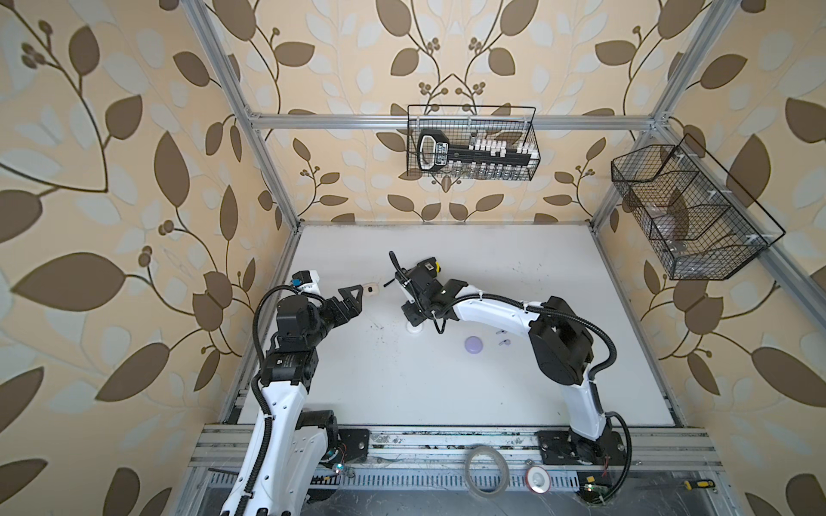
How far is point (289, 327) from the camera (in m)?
0.565
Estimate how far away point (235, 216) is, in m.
0.916
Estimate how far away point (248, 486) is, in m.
0.413
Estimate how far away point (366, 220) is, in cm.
124.9
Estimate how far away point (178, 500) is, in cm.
69.3
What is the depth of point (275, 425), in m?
0.472
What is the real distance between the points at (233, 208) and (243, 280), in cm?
21.4
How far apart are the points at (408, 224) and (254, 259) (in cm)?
54.8
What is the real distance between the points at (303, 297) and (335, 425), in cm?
30.6
